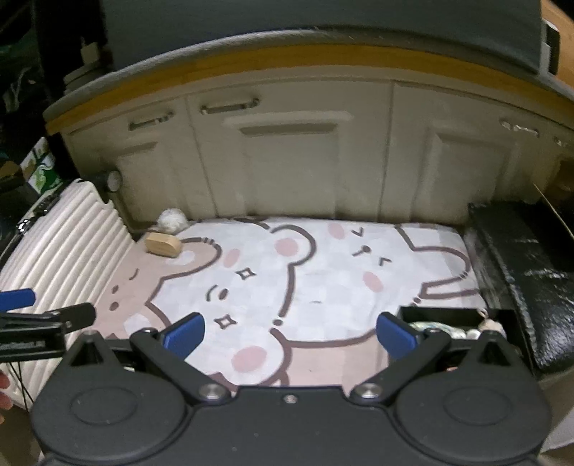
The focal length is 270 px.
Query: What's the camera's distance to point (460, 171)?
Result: 42.0 cm.
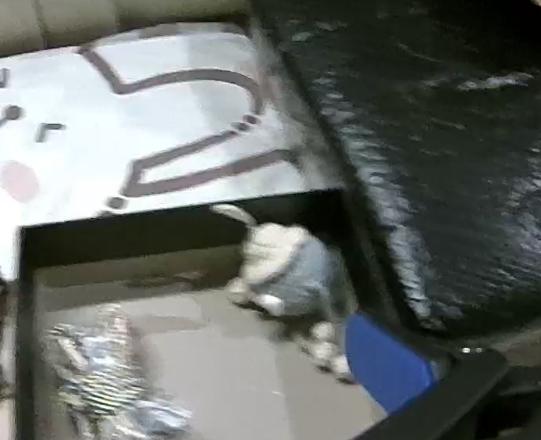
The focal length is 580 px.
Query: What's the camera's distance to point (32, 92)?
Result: 48.4 cm.
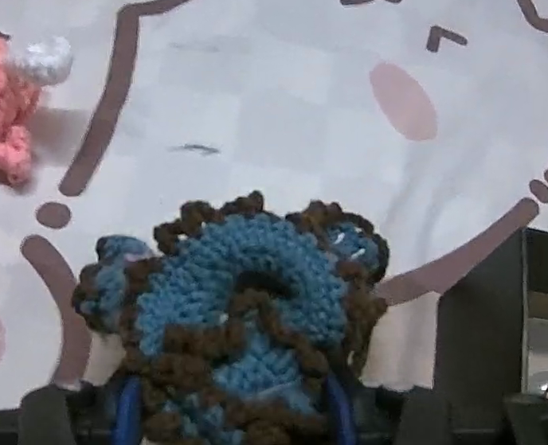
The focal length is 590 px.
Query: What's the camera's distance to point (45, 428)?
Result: 7.9 cm.
